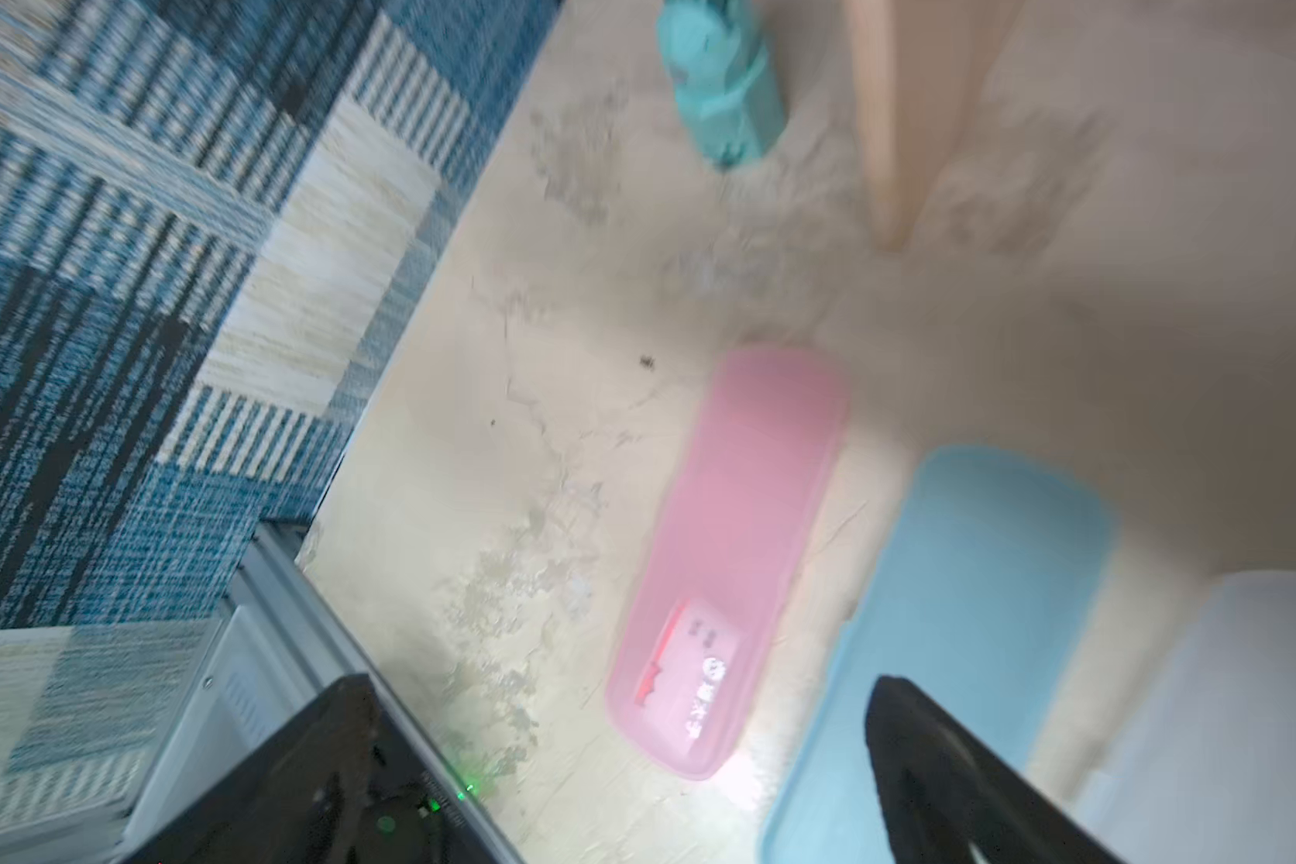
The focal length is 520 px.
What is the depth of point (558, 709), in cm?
32.2
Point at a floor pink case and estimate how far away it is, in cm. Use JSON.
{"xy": [739, 510], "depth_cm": 29.7}
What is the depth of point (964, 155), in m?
0.286
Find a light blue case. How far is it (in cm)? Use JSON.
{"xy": [977, 600], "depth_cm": 23.8}
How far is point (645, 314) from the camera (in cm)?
35.8
